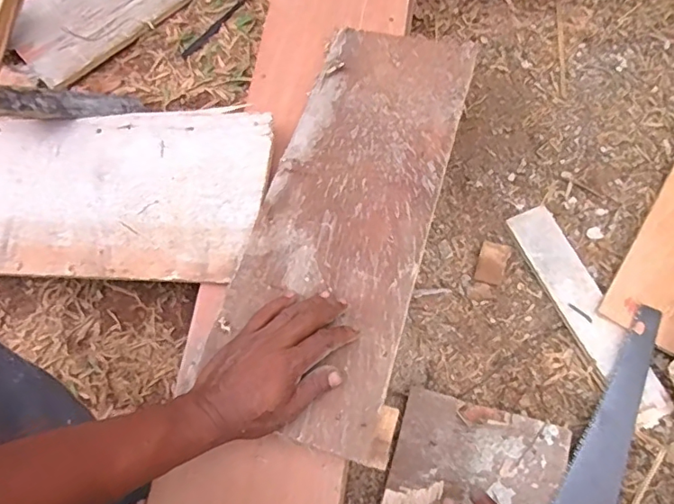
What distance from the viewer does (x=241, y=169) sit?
594 mm

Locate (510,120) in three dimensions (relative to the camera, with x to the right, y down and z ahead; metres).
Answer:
(0.267, -0.203, 0.800)

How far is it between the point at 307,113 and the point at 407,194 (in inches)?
6.30

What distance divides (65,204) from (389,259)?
400 millimetres

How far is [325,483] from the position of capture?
510 millimetres

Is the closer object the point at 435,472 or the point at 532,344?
the point at 435,472

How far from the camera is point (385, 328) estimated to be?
0.509m

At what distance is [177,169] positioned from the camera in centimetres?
61.2

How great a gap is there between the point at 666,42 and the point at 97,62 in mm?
901

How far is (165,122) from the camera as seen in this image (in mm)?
634

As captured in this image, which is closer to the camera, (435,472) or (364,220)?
(364,220)

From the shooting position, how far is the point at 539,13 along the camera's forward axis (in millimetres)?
862

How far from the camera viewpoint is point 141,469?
0.373 metres

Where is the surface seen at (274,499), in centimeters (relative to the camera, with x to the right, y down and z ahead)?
(-6.1, 24.2, 50.8)

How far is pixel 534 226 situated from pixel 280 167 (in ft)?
1.198

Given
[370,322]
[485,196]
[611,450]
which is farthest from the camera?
[485,196]

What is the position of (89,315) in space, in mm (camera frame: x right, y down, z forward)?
(-334, 86, 702)

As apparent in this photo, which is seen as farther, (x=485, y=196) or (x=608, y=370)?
(x=485, y=196)

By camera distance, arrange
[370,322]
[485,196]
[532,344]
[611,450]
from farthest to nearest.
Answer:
[485,196] → [532,344] → [611,450] → [370,322]

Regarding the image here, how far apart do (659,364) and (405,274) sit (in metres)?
0.372

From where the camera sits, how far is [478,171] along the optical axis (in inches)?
30.16

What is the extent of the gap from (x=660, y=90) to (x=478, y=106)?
0.276m

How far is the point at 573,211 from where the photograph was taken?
733 mm
